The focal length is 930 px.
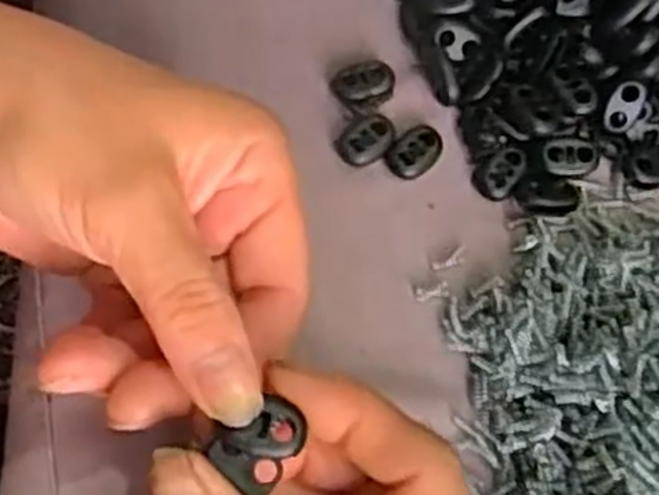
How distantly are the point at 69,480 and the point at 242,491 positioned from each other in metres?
0.093

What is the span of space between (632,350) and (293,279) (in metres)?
0.112

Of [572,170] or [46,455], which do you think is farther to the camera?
[572,170]

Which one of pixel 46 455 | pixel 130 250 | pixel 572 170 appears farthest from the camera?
pixel 572 170

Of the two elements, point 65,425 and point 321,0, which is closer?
point 65,425

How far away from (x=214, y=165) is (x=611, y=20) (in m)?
0.160

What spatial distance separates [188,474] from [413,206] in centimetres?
14.2

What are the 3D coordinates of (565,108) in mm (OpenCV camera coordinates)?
(82, -49, 328)

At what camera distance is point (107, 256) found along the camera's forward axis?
8.51 inches

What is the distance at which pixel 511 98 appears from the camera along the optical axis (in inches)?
12.85

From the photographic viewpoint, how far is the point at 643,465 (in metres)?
0.274

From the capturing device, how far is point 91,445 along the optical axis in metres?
0.292

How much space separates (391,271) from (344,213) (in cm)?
2.6

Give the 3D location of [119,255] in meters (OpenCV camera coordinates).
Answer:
(-0.049, 0.002, 0.215)

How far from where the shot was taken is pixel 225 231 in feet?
0.796

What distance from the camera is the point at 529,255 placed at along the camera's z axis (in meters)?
0.316

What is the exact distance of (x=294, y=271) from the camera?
0.801ft

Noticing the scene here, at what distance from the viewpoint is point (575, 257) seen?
31.4cm

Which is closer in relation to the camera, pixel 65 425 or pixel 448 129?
pixel 65 425

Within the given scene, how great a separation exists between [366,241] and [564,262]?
0.066 metres

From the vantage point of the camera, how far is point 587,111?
1.070 feet

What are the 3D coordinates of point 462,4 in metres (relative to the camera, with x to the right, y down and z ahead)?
(0.047, -0.087, 0.332)

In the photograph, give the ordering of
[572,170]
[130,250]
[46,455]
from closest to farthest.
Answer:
[130,250] → [46,455] → [572,170]
